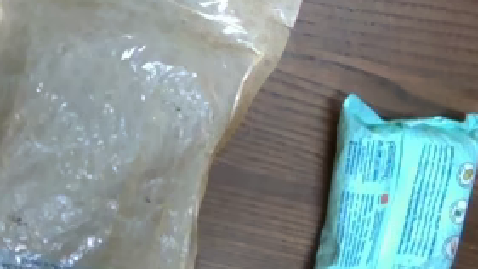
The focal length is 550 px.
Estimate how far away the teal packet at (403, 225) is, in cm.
29.2
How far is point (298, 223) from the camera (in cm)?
30.0
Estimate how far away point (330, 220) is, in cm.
28.3
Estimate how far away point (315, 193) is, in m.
0.30
